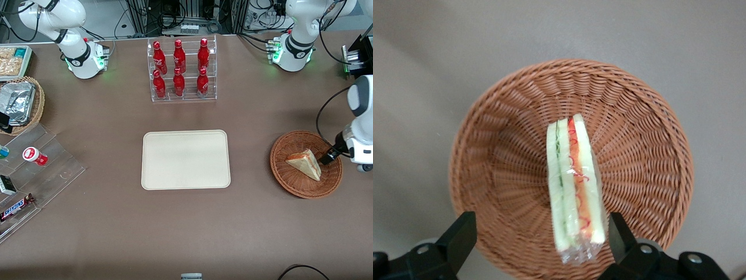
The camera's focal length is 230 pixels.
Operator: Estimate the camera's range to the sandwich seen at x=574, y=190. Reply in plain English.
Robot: Roughly 221 millimetres from the viewpoint.
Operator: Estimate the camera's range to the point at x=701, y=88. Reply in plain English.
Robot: Roughly 301 millimetres from the viewpoint.
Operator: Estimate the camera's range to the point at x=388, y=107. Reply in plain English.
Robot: Roughly 314 millimetres from the viewpoint.
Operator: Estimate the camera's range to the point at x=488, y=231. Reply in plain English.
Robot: Roughly 300 millimetres from the viewpoint.
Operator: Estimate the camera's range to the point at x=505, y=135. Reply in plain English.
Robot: Roughly 307 millimetres from the viewpoint.
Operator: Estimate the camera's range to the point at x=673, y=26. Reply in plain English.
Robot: Roughly 289 millimetres from the viewpoint.
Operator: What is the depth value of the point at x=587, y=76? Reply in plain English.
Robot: The point at x=587, y=76 sits about 256 millimetres away.
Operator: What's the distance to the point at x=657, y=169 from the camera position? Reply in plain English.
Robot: 292 millimetres, roughly.
